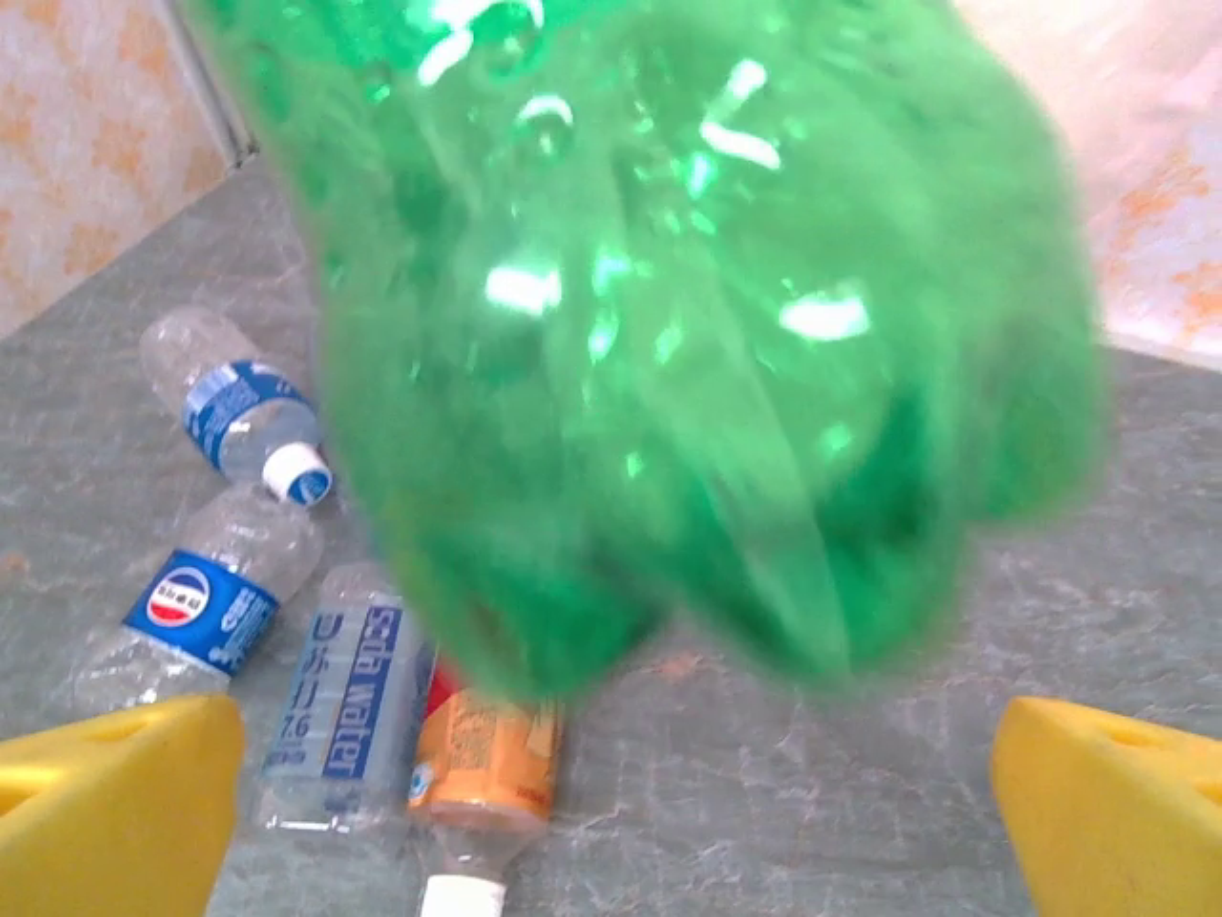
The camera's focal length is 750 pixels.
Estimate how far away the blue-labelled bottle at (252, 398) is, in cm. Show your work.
True size ≈ 6.2 cm
Edges: (197, 444), (285, 372)
Apparent size = √((285 - 197)² + (444 - 372)²) = 114 px
Distance from the camera = focal length × true size / apparent size = 750 × 6.2 / 114 = 40.8 cm
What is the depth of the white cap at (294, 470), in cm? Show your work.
True size ≈ 3.6 cm
Edges: (274, 450), (322, 498)
Apparent size = √((322 - 274)² + (498 - 450)²) = 68 px
Distance from the camera = focal length × true size / apparent size = 750 × 3.6 / 68 = 39.7 cm
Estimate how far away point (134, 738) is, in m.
0.077
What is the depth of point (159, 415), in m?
0.491
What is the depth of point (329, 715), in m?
0.306
